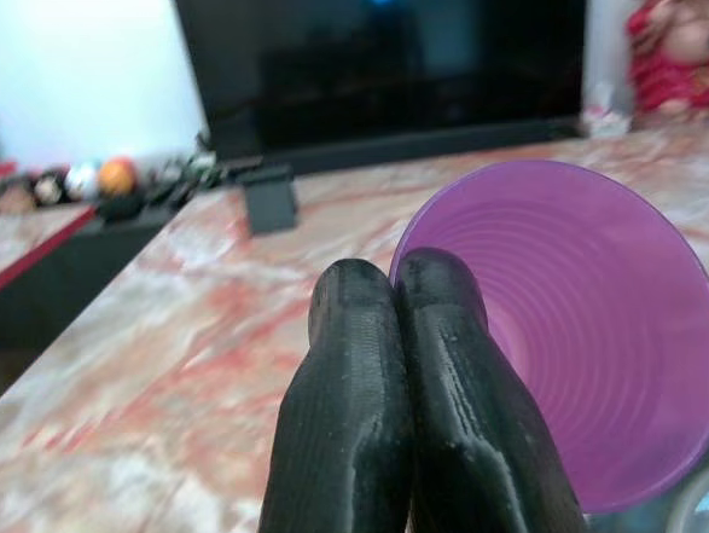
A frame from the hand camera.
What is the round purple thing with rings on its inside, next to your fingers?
A purple cup
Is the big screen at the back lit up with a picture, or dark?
Dark
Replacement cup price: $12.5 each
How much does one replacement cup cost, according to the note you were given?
One replacement cup costs $12.5.
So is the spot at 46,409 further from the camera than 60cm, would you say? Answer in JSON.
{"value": false}
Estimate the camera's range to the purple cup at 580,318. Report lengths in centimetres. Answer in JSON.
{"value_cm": 14.4}
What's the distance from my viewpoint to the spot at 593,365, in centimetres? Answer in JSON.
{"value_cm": 13.9}
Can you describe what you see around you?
My two black gripper fingers are in front of me, beside a purple cup whose open end faces me. Behind them is a reddish, marble-patterned surface with a large black screen at the back. There is a red-robed figurine at the top right and a blurry group of small items, including an orange ball-like object, on the left.
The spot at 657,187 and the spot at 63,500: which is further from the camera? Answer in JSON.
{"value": "spot at 657,187"}
